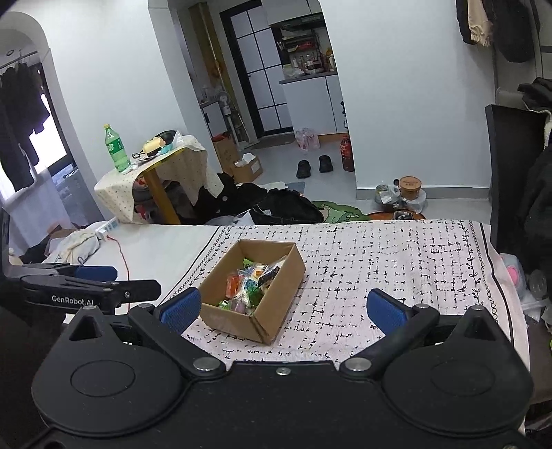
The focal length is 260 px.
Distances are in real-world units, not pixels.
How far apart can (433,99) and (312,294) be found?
4.128ft

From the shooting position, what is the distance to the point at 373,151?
142.7 cm

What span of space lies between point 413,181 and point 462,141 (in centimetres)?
40.8

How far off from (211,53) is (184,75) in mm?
1612

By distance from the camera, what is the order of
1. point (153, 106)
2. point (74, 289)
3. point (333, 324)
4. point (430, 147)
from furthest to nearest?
point (153, 106) → point (430, 147) → point (333, 324) → point (74, 289)

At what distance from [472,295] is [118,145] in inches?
53.85

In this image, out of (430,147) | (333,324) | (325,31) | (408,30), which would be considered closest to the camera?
(333,324)

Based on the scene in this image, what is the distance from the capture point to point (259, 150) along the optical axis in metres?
3.036

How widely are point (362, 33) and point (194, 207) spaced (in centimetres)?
149.4

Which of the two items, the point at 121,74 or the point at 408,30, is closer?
the point at 408,30

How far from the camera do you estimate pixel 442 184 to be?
137.6 centimetres

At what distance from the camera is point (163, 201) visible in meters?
1.236

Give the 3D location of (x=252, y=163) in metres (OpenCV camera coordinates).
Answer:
(-0.278, -0.561, 2.225)

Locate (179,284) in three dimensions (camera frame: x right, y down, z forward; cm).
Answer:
(-29.3, 16.1, 67.0)

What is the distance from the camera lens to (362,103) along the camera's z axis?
1270 millimetres

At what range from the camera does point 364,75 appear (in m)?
1.164

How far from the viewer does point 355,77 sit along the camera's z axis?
118.8 centimetres

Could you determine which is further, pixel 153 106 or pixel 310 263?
pixel 153 106

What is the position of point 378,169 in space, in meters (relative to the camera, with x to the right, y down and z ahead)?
(0.586, -0.355, 1.486)

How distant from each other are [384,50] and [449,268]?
1175 millimetres

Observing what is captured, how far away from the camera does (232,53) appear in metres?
2.763

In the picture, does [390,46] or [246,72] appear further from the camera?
[246,72]

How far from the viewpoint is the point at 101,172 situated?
58.20 inches
